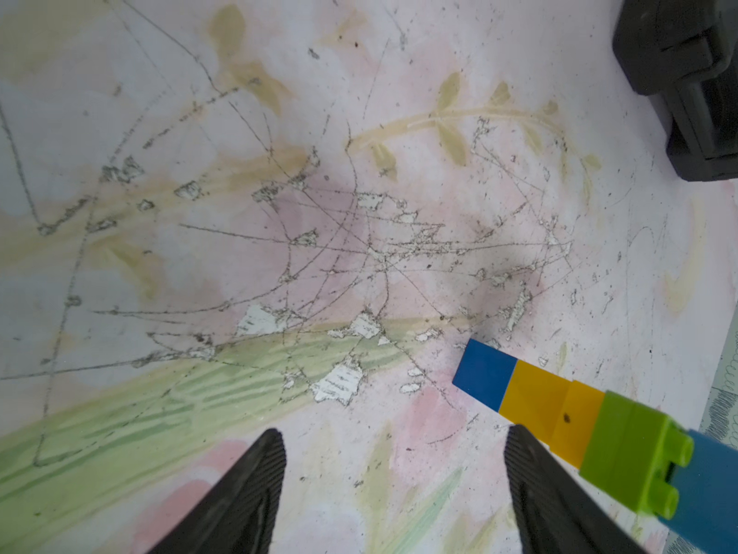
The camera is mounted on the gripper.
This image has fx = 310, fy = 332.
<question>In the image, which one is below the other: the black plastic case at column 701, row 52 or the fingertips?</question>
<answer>The fingertips</answer>
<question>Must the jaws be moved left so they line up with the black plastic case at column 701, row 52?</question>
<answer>No</answer>
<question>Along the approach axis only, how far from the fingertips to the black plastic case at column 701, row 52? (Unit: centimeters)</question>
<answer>22.0 cm</answer>
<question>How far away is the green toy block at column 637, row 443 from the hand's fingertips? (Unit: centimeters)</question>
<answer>8.3 cm</answer>
